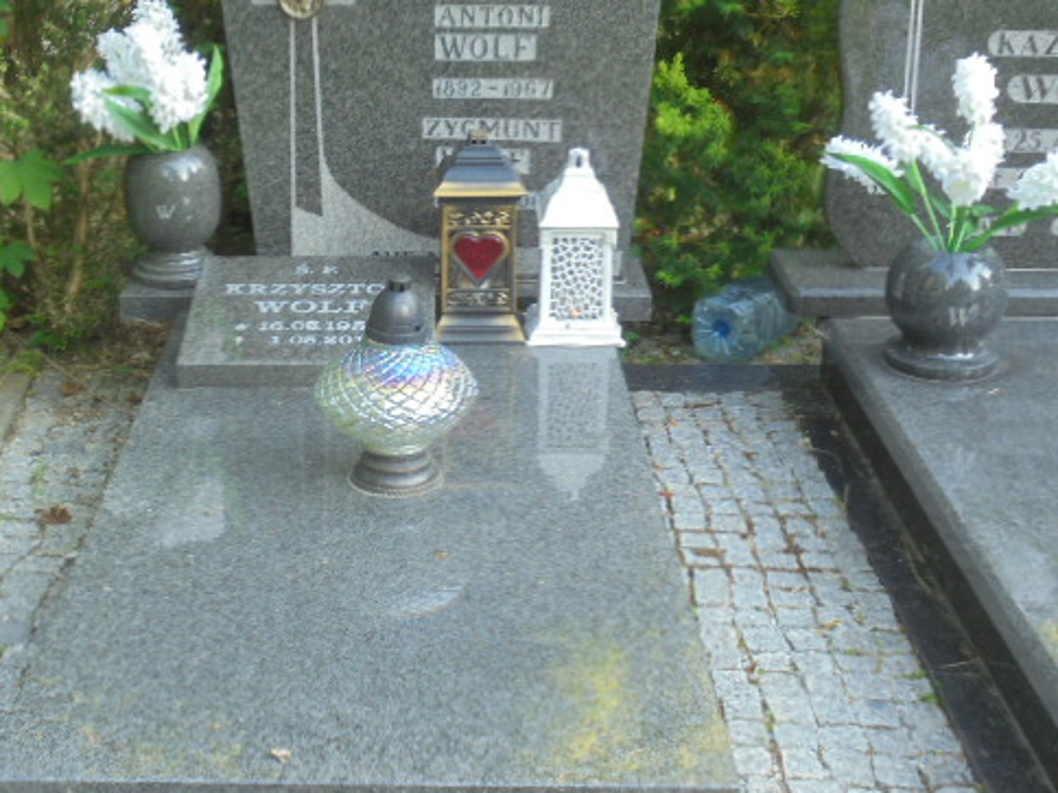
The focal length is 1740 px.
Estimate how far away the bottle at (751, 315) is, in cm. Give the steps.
Opposite edges: (691, 323), (798, 323)
True span ≈ 23.6 cm
Span in the image = 798 - 691 = 107 px
Distance = focal length * true span / span in the image = 1740 * 23.6 / 107 = 383.8 cm
